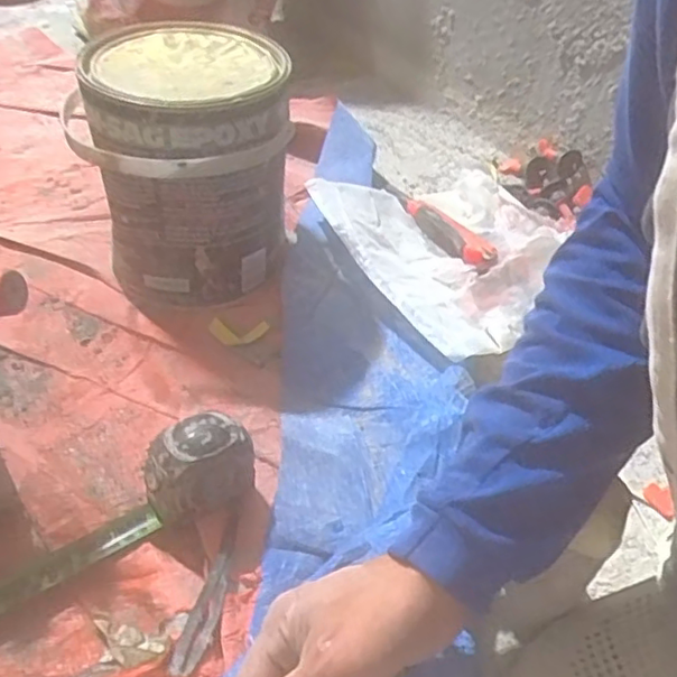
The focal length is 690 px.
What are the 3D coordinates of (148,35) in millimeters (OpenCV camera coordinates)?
(-158, -252, 574)

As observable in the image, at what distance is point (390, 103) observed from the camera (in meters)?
0.93

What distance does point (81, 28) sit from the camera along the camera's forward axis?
0.99 metres

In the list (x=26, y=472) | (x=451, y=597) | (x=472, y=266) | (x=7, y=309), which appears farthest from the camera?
(x=472, y=266)

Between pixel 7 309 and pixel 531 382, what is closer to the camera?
pixel 531 382

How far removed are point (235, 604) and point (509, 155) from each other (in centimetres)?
62.3

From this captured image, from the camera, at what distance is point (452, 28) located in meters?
0.83

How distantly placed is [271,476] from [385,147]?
1.645ft

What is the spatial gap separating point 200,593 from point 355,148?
50.2 cm

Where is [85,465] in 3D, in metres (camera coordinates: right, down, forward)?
(-0.177, 0.089, 0.484)

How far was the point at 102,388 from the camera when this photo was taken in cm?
53.7

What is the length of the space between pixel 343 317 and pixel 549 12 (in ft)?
1.32

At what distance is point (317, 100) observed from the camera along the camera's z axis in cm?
86.4

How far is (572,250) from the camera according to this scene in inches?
14.10

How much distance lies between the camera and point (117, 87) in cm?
50.8

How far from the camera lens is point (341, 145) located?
74.2 cm

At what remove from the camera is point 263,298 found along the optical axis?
612 mm

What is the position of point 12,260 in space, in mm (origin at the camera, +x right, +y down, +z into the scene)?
(-299, -72, 635)

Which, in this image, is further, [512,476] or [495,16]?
[495,16]

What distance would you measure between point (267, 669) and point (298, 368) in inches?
10.14

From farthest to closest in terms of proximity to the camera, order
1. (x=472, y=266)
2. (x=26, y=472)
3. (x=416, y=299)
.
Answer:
(x=472, y=266) → (x=416, y=299) → (x=26, y=472)

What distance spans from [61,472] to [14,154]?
1.545 feet

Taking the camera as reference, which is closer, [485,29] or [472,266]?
[472,266]
